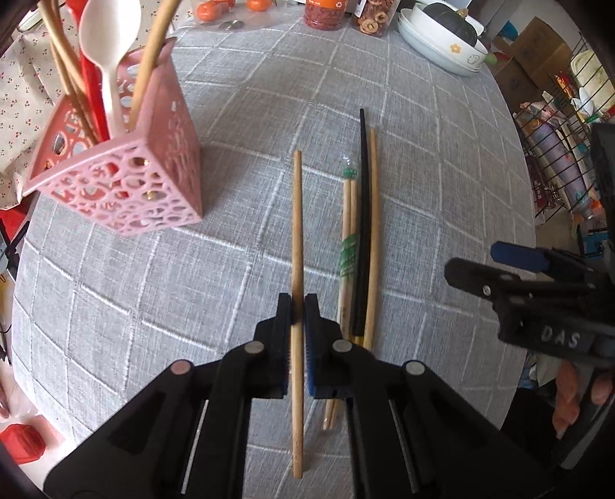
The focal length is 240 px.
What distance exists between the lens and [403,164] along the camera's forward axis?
191 mm

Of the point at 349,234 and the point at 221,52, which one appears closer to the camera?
the point at 349,234

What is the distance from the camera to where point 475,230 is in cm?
18.8

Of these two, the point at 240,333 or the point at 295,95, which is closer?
the point at 240,333

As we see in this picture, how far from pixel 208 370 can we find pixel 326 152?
0.171m

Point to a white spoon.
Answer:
[109, 42]

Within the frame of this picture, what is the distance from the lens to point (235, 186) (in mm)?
166

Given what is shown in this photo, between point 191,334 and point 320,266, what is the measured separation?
0.328ft

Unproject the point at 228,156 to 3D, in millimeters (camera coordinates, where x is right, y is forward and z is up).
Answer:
(-53, 169, 66)

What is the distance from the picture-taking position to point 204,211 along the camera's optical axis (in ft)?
0.520

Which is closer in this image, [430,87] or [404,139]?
[404,139]

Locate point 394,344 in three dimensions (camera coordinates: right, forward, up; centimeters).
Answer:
(7.3, 15.5, -7.7)

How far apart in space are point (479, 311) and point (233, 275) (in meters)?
0.222

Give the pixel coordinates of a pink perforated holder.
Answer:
[127, 180]

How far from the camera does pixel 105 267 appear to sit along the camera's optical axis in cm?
13.7

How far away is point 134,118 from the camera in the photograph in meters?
0.086

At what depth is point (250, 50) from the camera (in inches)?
8.05

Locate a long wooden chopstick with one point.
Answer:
(296,214)

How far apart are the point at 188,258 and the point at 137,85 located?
0.114m

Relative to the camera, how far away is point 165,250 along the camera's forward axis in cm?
14.8
